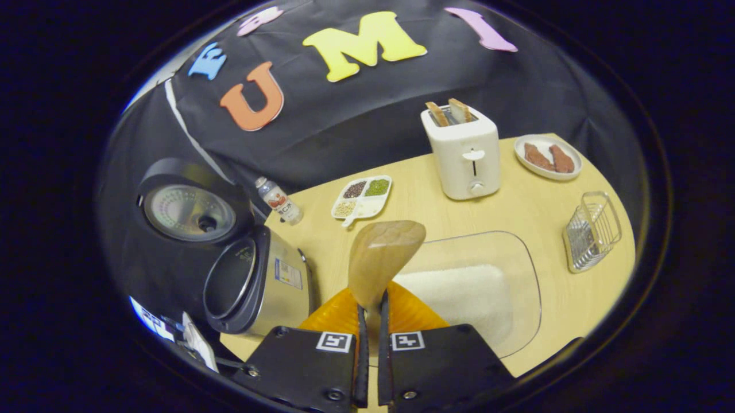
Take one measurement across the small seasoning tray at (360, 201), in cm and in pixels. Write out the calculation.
Physical size ~ 18.5 cm
Edge pixels: (331, 212), (391, 186)
Apparent size = sqrt((391 - 331)**2 + (212 - 186)**2) = 65 px
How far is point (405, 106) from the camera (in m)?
0.536
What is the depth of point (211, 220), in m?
0.244
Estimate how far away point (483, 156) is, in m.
0.261
